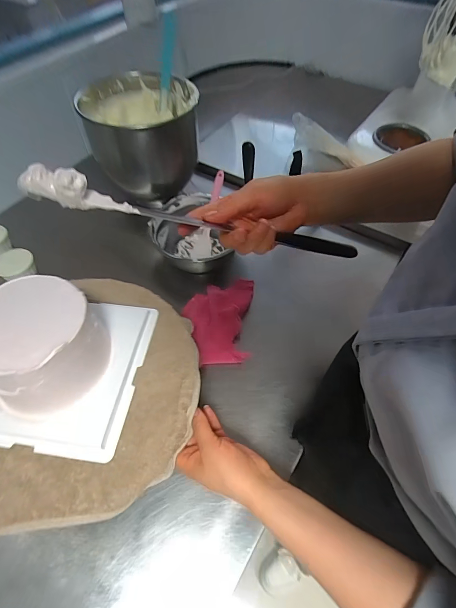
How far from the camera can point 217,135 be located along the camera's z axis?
95.5 centimetres

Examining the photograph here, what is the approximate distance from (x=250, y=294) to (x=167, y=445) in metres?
0.332

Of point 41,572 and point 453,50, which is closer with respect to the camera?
point 41,572

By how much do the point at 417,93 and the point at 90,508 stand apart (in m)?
1.137

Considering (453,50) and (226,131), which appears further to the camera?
(226,131)

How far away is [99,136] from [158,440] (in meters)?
0.523

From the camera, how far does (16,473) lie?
33.4cm

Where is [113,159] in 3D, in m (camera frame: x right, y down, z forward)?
(-0.213, -0.268, 0.634)

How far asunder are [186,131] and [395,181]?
0.476m

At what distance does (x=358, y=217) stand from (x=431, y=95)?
0.802 metres

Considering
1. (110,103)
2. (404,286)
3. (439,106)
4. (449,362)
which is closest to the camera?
(449,362)

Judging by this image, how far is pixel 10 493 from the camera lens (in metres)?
0.323

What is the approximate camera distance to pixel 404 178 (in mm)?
349

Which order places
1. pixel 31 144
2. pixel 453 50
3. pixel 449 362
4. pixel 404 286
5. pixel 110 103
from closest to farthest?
pixel 449 362
pixel 404 286
pixel 453 50
pixel 110 103
pixel 31 144

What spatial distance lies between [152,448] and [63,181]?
0.851 ft

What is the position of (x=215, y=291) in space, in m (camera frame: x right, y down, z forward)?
(-0.022, -0.022, 0.590)

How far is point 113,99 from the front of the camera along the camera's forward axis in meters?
0.718

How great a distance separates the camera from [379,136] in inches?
34.57

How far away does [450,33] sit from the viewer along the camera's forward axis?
0.606 m

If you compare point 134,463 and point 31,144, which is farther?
point 31,144

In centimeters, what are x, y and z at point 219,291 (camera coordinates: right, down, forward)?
(-1.4, -2.1, 59.3)

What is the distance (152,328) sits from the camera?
1.426ft

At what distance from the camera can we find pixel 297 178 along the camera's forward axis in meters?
0.346
